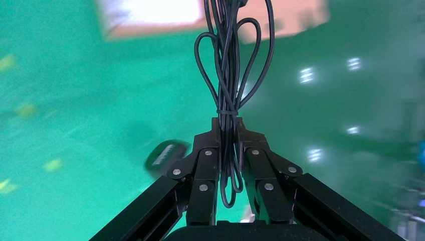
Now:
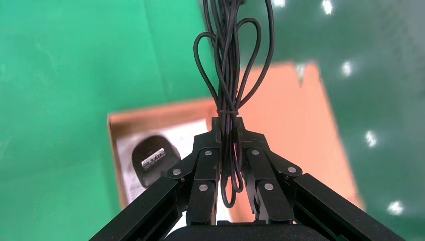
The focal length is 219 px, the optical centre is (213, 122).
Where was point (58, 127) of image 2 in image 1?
out of view
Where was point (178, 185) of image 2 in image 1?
on the gripper
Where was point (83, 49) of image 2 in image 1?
out of view
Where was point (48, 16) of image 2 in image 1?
out of view
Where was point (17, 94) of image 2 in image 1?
out of view
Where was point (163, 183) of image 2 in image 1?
on the gripper
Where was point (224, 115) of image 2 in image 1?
moved
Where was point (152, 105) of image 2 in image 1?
out of view
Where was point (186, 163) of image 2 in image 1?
on the gripper
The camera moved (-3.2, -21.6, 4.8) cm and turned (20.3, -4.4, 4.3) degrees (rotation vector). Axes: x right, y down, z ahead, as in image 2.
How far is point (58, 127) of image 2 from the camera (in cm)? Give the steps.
Match in image 1: out of view, so can't triangulate
Depth by eye ≈ 29.5 cm
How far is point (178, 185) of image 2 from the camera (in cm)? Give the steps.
Match in image 1: it moves with the camera, so can't triangulate
Depth by eye ≈ 9.4 cm
